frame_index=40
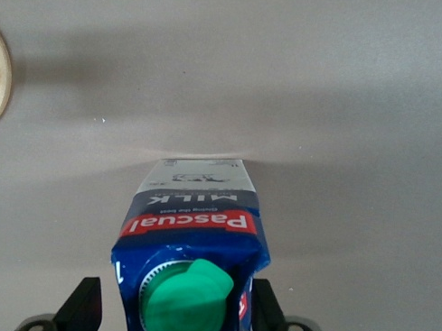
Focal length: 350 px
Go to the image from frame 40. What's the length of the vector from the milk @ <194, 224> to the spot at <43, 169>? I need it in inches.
8.8 inches
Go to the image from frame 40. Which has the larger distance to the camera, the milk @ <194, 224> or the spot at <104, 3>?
the spot at <104, 3>
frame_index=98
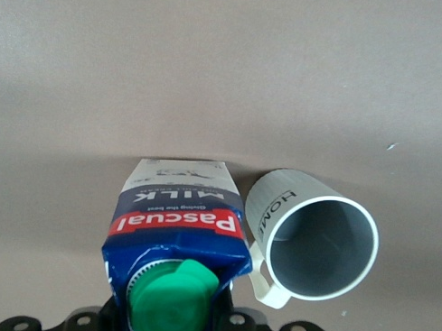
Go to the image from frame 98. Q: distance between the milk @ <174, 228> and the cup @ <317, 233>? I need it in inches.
8.5 inches
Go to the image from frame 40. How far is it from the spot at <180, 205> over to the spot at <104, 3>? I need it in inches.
8.1 inches
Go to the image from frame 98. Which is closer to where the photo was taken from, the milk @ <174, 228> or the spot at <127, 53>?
the milk @ <174, 228>
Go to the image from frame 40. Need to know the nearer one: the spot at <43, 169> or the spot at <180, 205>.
the spot at <180, 205>
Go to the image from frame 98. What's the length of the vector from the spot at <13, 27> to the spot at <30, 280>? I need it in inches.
9.2 inches
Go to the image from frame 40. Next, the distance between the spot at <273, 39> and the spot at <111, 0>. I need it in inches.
5.4 inches
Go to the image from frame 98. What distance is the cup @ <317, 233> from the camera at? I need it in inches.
12.9 inches
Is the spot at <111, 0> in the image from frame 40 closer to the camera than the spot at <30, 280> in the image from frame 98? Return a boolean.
true
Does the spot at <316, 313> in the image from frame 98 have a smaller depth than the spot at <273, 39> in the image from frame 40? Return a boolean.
false
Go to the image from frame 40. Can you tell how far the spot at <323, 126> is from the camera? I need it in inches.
12.3 inches
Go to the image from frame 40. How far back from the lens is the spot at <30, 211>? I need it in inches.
12.4 inches
